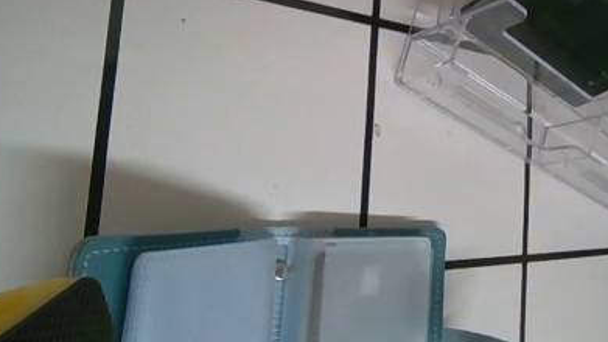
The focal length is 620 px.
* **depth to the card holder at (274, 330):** 20.1 cm
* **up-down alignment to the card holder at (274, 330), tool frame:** Down: 8.9 cm
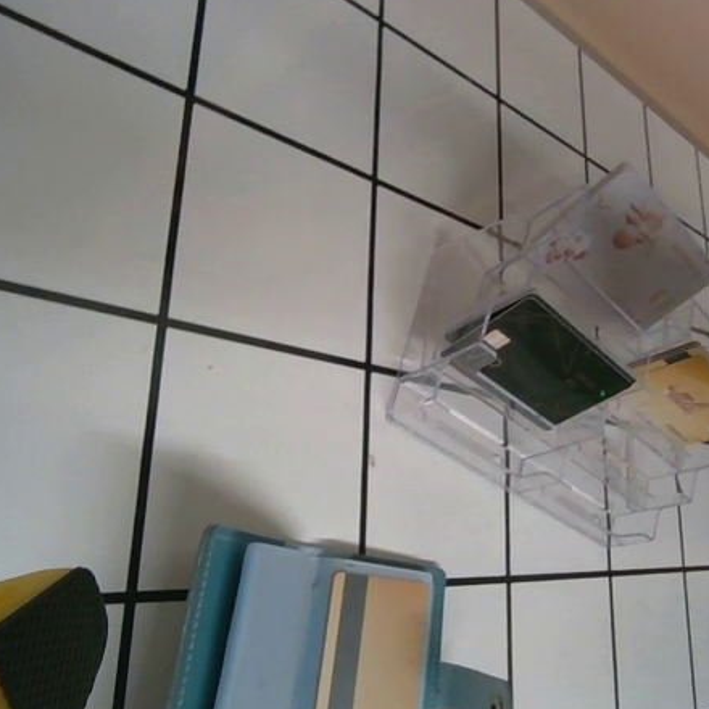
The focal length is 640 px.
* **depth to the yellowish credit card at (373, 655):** 26.4 cm
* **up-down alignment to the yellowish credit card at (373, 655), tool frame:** Down: 15.2 cm
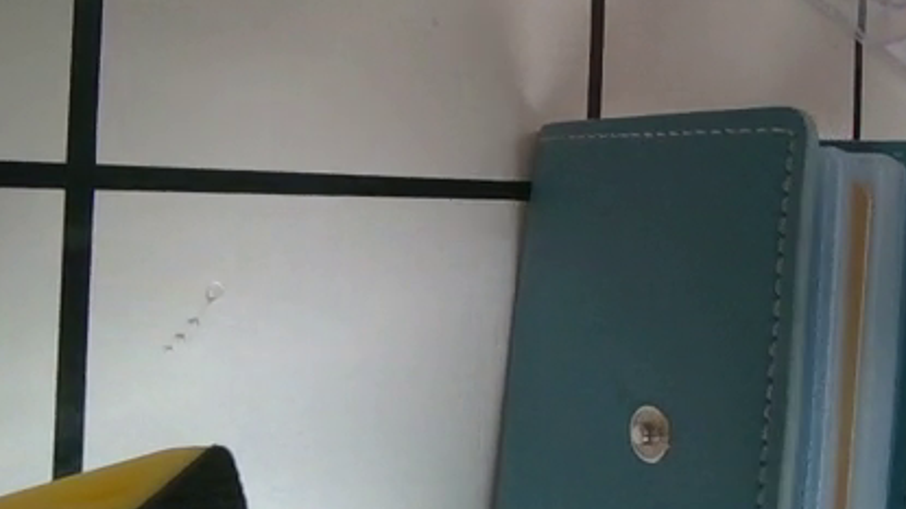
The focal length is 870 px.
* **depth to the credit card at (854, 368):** 13.4 cm
